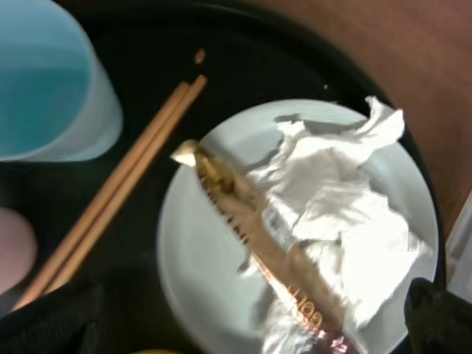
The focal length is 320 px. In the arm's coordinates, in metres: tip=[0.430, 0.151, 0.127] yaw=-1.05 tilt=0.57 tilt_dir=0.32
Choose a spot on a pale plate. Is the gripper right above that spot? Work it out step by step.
Pale plate: pixel (190, 265)
Spot straight below the gripper: (228, 250)
Error right in the picture ≈ -0.026 m
Error up in the picture ≈ -0.011 m
Picture right, in the arm's axes = (cos(yaw), sin(yaw)) = (cos(-1.05), sin(-1.05)) = (0.498, -0.867)
Picture up, in the arm's axes = (-sin(yaw), cos(yaw)) = (0.867, 0.498)
Move = error right × picture right + error up × picture up = -0.026 × (0.498, -0.867) + (-0.011) × (0.867, 0.498) = (-0.022, 0.017) m
New position = tip + move = (0.430, 0.151) + (-0.022, 0.017) = (0.408, 0.168) m
Distance to move = √((-0.022)² + 0.017²) = 0.028 m
Lined up (within 0.02 m)? 0.028 ≥ 0.02, so no
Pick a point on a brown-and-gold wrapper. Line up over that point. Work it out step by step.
Brown-and-gold wrapper: pixel (260, 250)
Spot straight below the gripper: (228, 250)
Error right in the picture ≈ 0.017 m
Error up in the picture ≈ 0.003 m
Picture right, in the arm's axes = (cos(yaw), sin(yaw)) = (cos(-1.05), sin(-1.05)) = (0.498, -0.867)
Picture up, in the arm's axes = (-sin(yaw), cos(yaw)) = (0.867, 0.498)
Move = error right × picture right + error up × picture up = 0.017 × (0.498, -0.867) + 0.003 × (0.867, 0.498) = (0.011, -0.013) m
New position = tip + move = (0.430, 0.151) + (0.011, -0.013) = (0.441, 0.138) m
Distance to move = √(0.011² + (-0.013)²) = 0.017 m
Lined up before moving (within 0.02 m)? 0.017 < 0.02, so yes
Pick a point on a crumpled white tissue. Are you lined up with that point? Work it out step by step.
Crumpled white tissue: pixel (348, 212)
Spot straight below the gripper: (228, 250)
Error right in the picture ≈ 0.066 m
Error up in the picture ≈ 0.025 m
Picture right, in the arm's axes = (cos(yaw), sin(yaw)) = (cos(-1.05), sin(-1.05)) = (0.498, -0.867)
Picture up, in the arm's axes = (-sin(yaw), cos(yaw)) = (0.867, 0.498)
Move = error right × picture right + error up × picture up = 0.066 × (0.498, -0.867) + 0.025 × (0.867, 0.498) = (0.055, -0.045) m
New position = tip + move = (0.430, 0.151) + (0.055, -0.045) = (0.485, 0.106) m
Distance to move = √(0.055² + (-0.045)²) = 0.071 m
Lined up (within 0.02 m)? 0.071 ≥ 0.02, so no
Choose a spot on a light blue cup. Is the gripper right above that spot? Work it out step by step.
Light blue cup: pixel (8, 80)
Spot straight below the gripper: (228, 250)
Error right in the picture ≈ -0.123 m
Error up in the picture ≈ 0.093 m
Picture right, in the arm's axes = (cos(yaw), sin(yaw)) = (cos(-1.05), sin(-1.05)) = (0.498, -0.867)
Picture up, in the arm's axes = (-sin(yaw), cos(yaw)) = (0.867, 0.498)
Move = error right × picture right + error up × picture up = -0.123 × (0.498, -0.867) + 0.093 × (0.867, 0.498) = (0.019, 0.153) m
New position = tip + move = (0.430, 0.151) + (0.019, 0.153) = (0.449, 0.304) m
Distance to move = √(0.019² + 0.153²) = 0.154 m
Lined up (within 0.02 m)? 0.154 ≥ 0.02, so no
